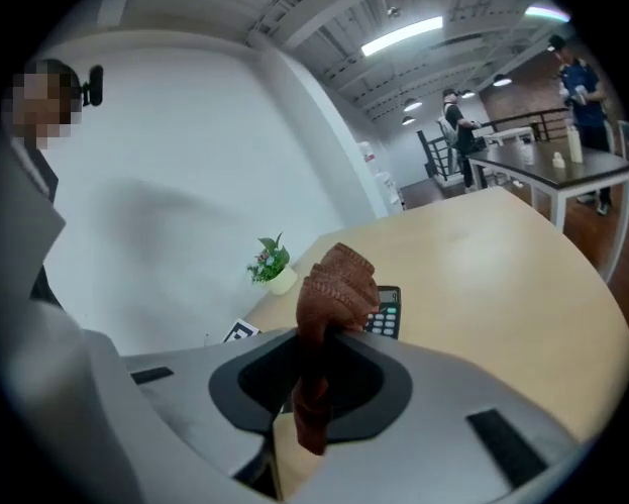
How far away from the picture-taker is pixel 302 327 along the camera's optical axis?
0.095 metres

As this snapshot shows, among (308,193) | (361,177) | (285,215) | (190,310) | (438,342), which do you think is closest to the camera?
(438,342)

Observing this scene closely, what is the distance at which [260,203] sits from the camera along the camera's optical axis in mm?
727

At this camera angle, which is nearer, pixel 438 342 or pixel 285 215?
pixel 438 342

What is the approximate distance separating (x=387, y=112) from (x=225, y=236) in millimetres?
6531

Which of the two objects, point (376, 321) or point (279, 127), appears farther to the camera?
point (279, 127)

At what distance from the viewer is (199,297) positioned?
18.13 inches

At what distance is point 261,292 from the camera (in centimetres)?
64.4

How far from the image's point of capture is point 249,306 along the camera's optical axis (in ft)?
1.941

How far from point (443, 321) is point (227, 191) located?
83.3 centimetres

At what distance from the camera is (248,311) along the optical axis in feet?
1.909

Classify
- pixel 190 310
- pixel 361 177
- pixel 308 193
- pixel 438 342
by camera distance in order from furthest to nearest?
pixel 361 177 > pixel 308 193 > pixel 190 310 > pixel 438 342

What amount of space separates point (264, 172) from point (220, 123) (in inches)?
14.75

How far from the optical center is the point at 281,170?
87.3 centimetres

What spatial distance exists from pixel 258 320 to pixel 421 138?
4678mm

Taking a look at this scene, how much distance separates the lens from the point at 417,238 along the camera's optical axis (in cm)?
43.8

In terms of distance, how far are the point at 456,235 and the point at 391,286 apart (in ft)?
0.939

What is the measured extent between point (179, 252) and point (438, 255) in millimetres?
807

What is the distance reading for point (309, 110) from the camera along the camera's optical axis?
971 mm

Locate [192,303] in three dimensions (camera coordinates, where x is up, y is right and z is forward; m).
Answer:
(-0.182, -0.427, 0.438)

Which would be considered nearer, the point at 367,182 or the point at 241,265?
the point at 241,265

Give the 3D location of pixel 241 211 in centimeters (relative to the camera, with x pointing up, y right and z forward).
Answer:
(18.3, -33.2, 64.5)

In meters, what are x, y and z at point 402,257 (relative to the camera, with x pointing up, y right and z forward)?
(-0.016, 0.259, 0.411)
